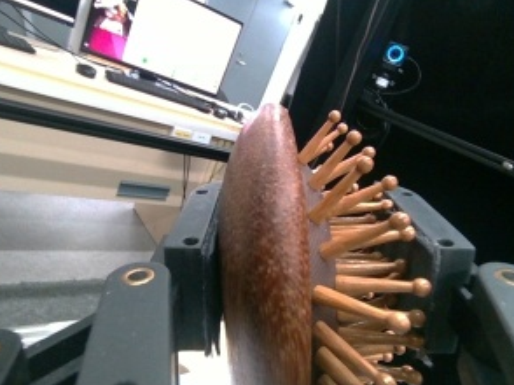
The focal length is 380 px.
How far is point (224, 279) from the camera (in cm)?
8.0
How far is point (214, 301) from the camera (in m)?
0.085
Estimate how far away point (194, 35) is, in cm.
164.0
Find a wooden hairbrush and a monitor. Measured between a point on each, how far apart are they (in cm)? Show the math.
Wooden hairbrush: at (303, 231), depth: about 7.6 cm
Monitor: at (152, 30), depth: about 155.2 cm
Offset in the image plane: about 80.5 cm
Depth offset = 155.2 - 7.6 = 147.6 cm
Total distance = sqrt(offset in the image plane^2 + depth offset^2) = sqrt(80.5^2 + 147.6^2) = 168.1 cm
